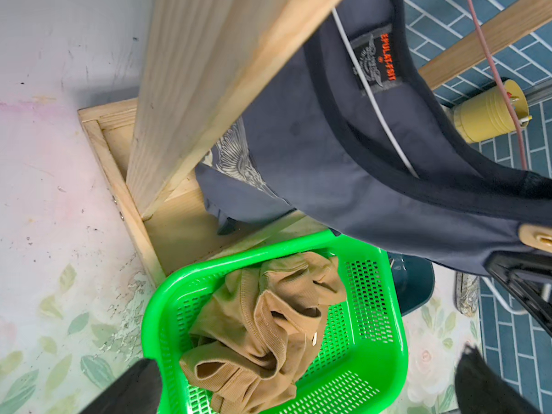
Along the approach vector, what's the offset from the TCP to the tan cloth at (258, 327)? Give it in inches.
Close to 8.2in.
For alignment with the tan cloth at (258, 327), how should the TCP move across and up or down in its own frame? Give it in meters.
Move the gripper 0.058m left and 0.236m down.
